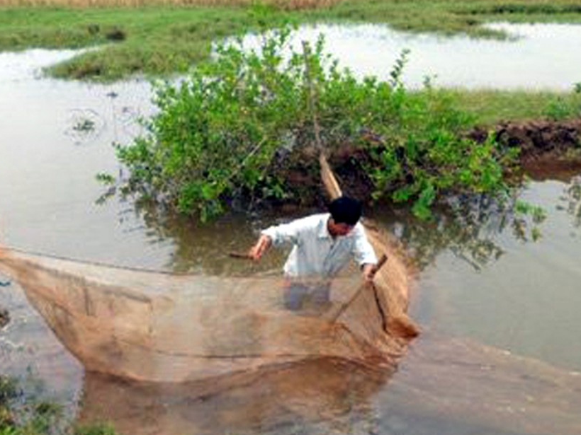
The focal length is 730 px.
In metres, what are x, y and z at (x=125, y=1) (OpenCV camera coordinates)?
(-4.45, -5.84, 19.55)

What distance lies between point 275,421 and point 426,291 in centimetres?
224

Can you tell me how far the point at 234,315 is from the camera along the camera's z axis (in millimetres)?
4253

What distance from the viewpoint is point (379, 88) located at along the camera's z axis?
7.19 m

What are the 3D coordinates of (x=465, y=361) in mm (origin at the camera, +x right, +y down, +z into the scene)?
(1110, 919, 4772)

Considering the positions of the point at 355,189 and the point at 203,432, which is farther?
the point at 355,189

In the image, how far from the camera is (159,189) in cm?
781

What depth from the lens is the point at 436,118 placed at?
25.0 feet

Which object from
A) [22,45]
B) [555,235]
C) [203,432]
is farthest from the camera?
[22,45]

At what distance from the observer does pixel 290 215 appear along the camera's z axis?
7.47 meters

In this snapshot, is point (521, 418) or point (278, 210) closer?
point (521, 418)

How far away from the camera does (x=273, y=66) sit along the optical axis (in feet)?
23.8

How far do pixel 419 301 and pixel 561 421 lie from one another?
5.89 ft

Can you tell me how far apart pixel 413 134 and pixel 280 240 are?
10.7ft

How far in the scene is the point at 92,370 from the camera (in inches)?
175

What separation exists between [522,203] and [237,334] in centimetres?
409

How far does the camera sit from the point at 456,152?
733 centimetres

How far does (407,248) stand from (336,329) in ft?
8.52

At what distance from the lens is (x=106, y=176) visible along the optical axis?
770cm

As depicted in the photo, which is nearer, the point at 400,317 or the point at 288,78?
the point at 400,317

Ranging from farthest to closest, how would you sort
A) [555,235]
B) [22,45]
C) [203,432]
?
[22,45]
[555,235]
[203,432]

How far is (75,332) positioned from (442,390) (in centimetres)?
223

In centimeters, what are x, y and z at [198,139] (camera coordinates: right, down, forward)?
(-89, -76, 708)
